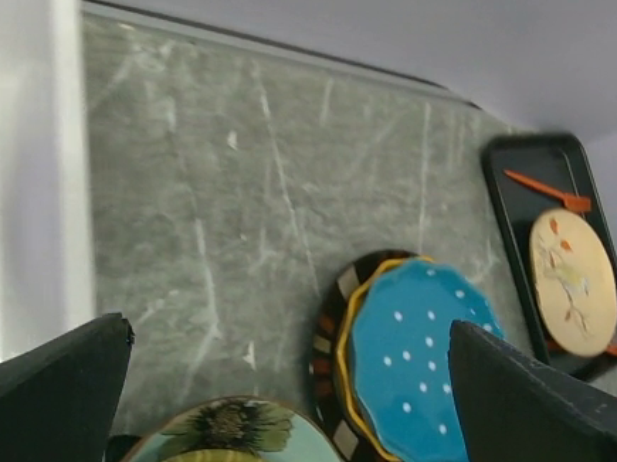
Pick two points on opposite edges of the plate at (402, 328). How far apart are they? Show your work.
Actual span ≈ 18.4 cm
Edges: (397, 453), (443, 265)
Span in the image = √((443 − 397)² + (453 − 265)²) = 194 px
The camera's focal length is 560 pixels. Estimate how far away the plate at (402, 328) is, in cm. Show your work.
Distance = focal length × actual span / span in the image = 560 × 18.4 / 194 = 53.1 cm
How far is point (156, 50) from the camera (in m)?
0.488
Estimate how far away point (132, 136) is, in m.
0.459
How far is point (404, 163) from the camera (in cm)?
63.9
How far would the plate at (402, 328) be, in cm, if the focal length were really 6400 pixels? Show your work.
Distance = focal length × actual span / span in the image = 6400 × 18.4 / 194 = 607.0 cm
